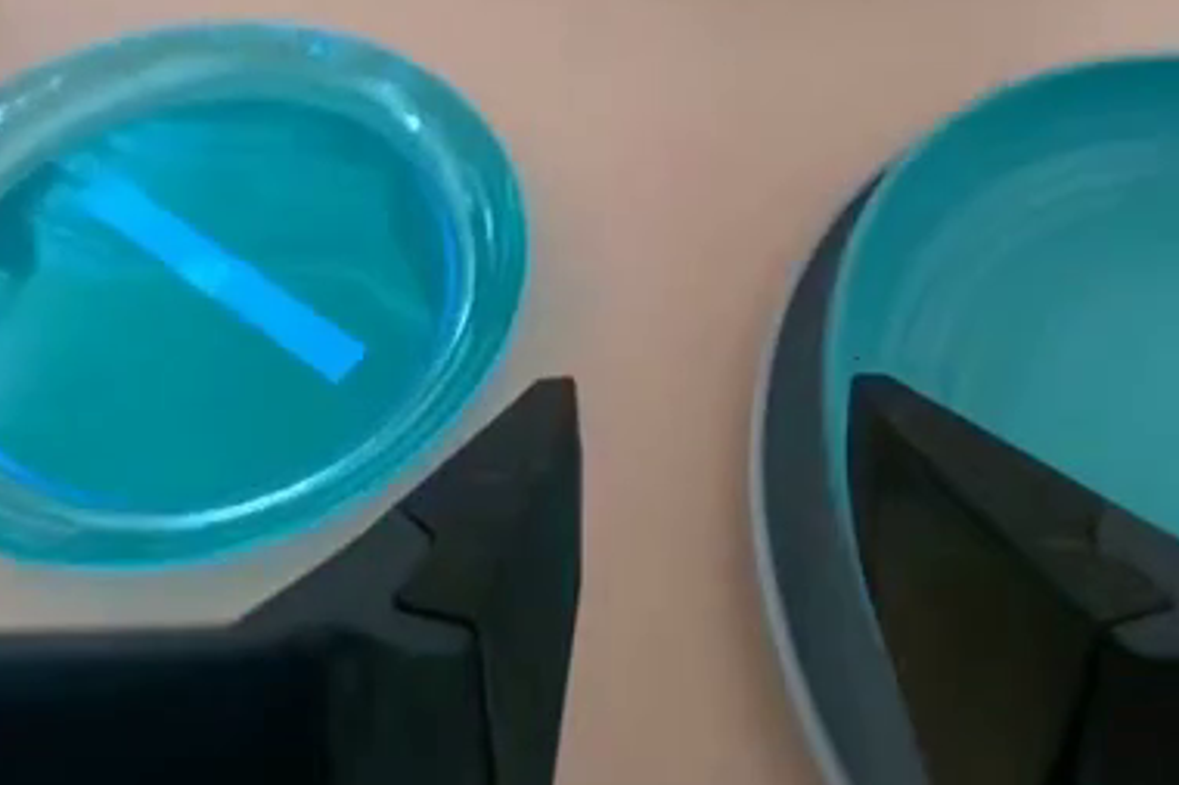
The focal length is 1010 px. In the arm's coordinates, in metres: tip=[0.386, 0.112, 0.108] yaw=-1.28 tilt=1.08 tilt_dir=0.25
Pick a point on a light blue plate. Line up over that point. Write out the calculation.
Light blue plate: pixel (178, 290)
Spot straight below the gripper: (634, 743)
Gap right in the picture ≈ -0.109 m
Gap up in the picture ≈ 0.098 m
Picture right, in the arm's axes = (cos(yaw), sin(yaw)) = (cos(-1.28), sin(-1.28)) = (0.287, -0.958)
Picture up, in the arm's axes = (-sin(yaw), cos(yaw)) = (0.958, 0.287)
Move = gap right · picture right + gap up · picture up = -0.109 · (0.287, -0.958) + 0.098 · (0.958, 0.287) = (0.063, 0.133) m
New position = tip + move = (0.386, 0.112) + (0.063, 0.133) = (0.449, 0.245) m
Length of the move = √(0.063² + 0.133²) = 0.147 m
Already lined up (within 0.02 m)? 0.147 ≥ 0.02, so no
